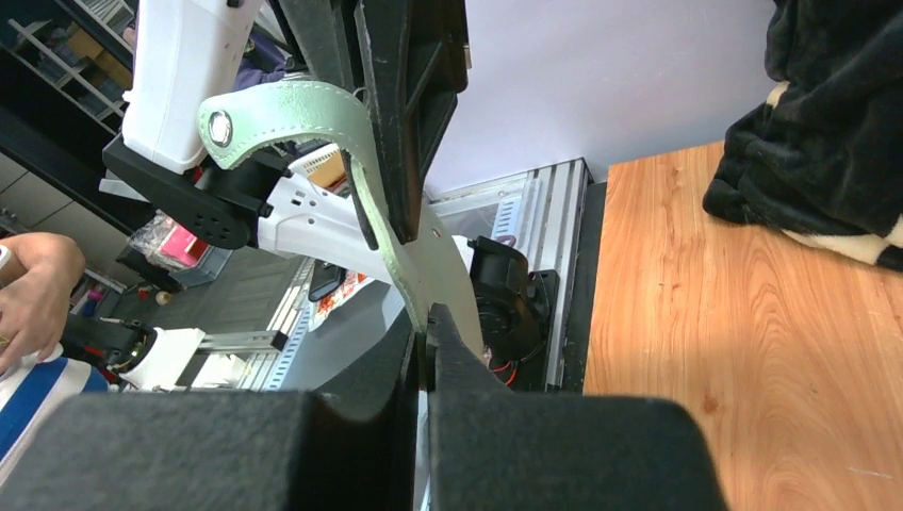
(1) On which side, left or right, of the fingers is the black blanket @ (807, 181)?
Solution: My answer: right.
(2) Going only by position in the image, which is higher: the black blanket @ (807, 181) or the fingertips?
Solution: In the image, the black blanket @ (807, 181) appears higher than the fingertips.
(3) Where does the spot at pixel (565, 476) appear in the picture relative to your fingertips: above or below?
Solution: The spot at pixel (565, 476) appears below the fingertips in the picture.
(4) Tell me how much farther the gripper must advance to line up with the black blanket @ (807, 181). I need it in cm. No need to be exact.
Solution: Still 22 centimeters.
